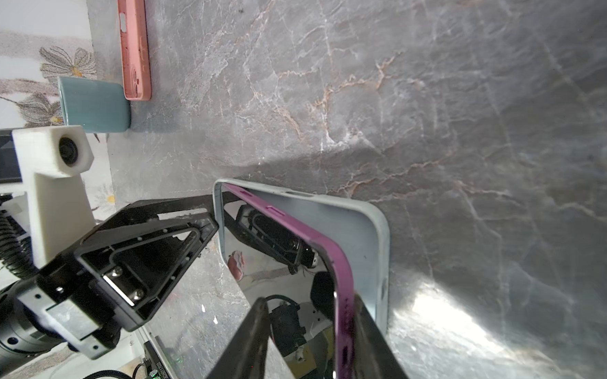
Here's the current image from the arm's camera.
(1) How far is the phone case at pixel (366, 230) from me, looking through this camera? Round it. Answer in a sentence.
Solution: The camera is separated from the phone case at pixel (366, 230) by 12 centimetres.
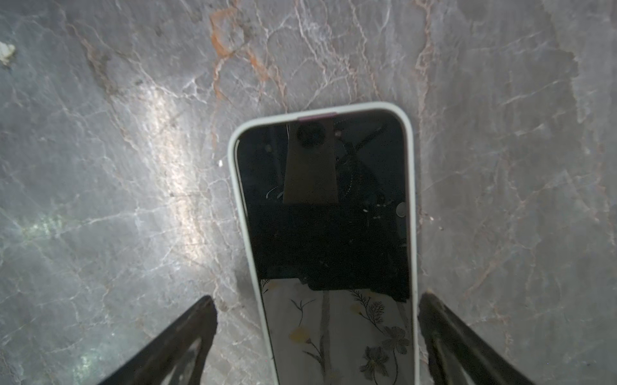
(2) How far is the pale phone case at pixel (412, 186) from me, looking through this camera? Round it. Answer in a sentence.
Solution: The camera is separated from the pale phone case at pixel (412, 186) by 10 centimetres.
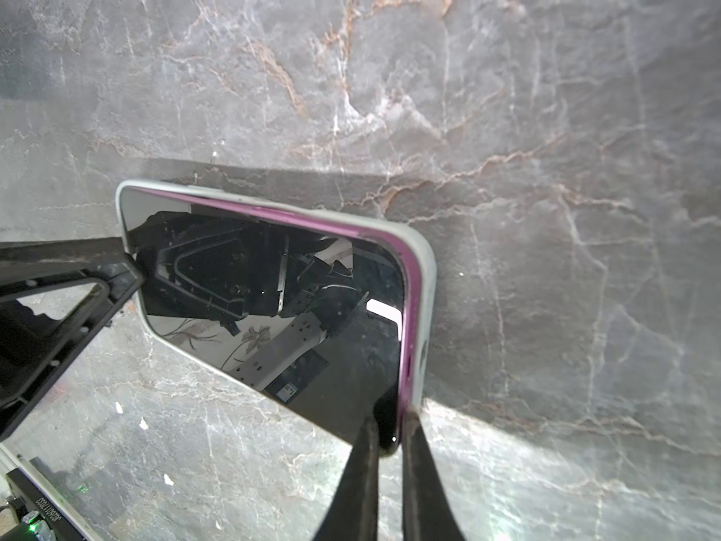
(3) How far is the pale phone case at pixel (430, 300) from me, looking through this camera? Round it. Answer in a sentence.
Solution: The camera is separated from the pale phone case at pixel (430, 300) by 9 centimetres.
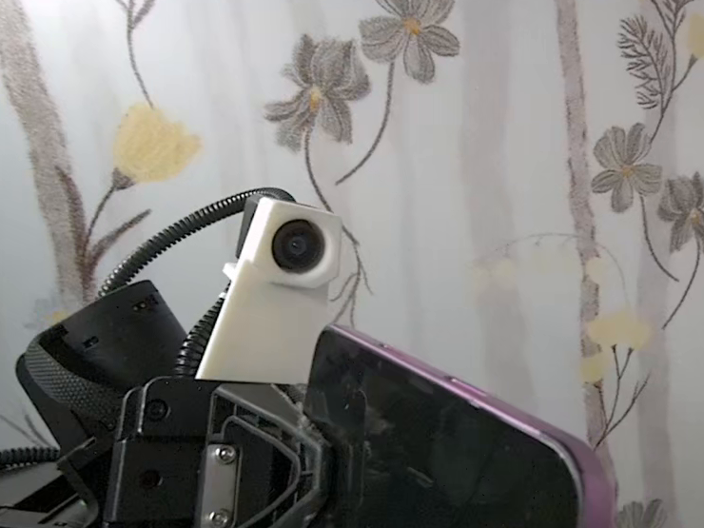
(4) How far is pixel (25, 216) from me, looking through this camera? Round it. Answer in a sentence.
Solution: The camera is separated from pixel (25, 216) by 74 centimetres.
